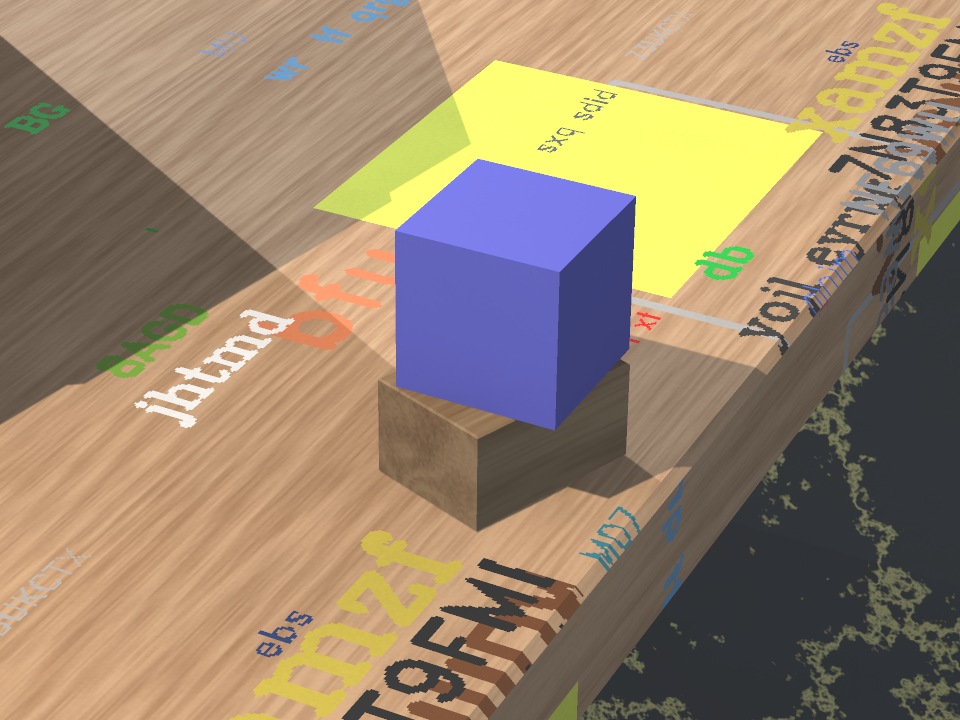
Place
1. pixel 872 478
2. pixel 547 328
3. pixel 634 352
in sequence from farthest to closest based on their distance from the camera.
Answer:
pixel 872 478, pixel 634 352, pixel 547 328

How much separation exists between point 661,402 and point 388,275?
0.242 feet

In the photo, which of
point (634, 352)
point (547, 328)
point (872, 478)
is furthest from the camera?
point (872, 478)

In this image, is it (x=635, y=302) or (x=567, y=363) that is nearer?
(x=567, y=363)

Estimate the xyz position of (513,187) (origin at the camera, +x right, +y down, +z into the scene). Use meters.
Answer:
(0.006, -0.031, 0.470)

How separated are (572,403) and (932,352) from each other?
1.625 ft

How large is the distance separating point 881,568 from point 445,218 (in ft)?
1.853

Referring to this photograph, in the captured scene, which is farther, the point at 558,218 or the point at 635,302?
the point at 635,302

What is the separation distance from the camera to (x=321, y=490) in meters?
0.479

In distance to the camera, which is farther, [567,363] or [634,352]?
[634,352]

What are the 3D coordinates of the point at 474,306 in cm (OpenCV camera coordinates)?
(-0.1, -0.9, 45.5)

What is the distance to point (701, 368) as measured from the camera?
1.699 feet

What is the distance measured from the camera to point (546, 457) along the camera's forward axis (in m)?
0.474

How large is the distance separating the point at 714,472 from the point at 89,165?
173mm

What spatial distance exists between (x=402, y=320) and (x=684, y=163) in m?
0.149

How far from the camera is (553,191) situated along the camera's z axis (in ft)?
1.539

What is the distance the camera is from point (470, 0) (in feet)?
2.214

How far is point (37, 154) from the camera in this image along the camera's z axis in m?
0.596

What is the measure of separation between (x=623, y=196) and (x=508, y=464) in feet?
0.171

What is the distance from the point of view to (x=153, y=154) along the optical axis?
23.50 inches

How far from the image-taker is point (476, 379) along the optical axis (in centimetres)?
46.3

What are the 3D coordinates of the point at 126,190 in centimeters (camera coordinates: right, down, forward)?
(-7.9, -3.8, 58.1)

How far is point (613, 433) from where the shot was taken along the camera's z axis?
1.591 ft
